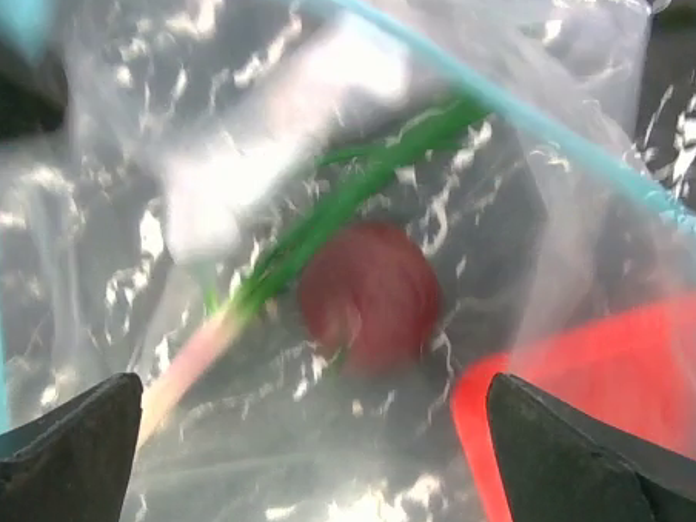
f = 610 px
Where in the image do you see a thin green stalk, and how far from the camera (in cm)?

x=351, y=196, 34.4 cm

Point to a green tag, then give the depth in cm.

I can't find the green tag in this picture.

